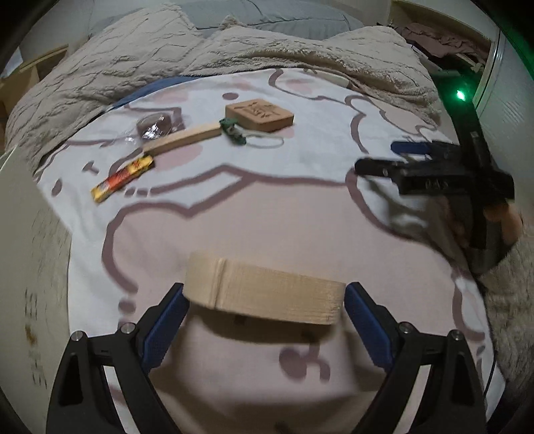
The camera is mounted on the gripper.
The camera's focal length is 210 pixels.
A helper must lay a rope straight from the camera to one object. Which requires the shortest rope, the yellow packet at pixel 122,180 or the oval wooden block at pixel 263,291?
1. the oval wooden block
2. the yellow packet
1
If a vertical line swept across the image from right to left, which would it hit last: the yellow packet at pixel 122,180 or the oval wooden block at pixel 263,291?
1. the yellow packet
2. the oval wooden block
1
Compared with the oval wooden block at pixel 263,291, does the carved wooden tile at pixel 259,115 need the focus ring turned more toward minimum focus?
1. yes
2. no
2
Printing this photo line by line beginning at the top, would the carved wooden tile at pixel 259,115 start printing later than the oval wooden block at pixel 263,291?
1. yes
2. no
2
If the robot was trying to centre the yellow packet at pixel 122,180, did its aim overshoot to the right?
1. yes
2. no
1
